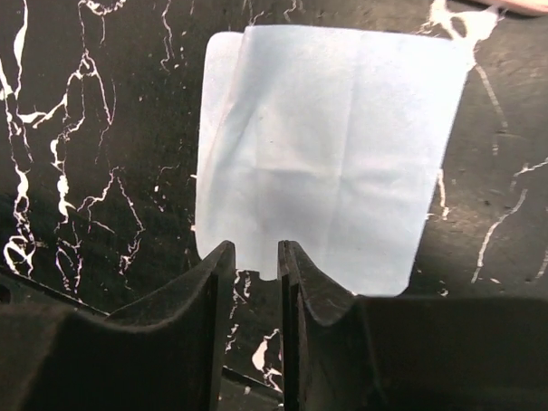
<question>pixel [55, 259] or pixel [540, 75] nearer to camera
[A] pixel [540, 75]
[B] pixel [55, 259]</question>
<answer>A</answer>
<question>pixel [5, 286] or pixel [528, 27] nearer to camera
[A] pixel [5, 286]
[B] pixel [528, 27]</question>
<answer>B</answer>
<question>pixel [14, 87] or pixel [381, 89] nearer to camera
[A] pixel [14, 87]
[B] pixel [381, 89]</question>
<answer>B</answer>
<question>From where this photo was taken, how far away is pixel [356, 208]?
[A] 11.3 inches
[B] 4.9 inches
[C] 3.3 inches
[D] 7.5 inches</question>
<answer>D</answer>
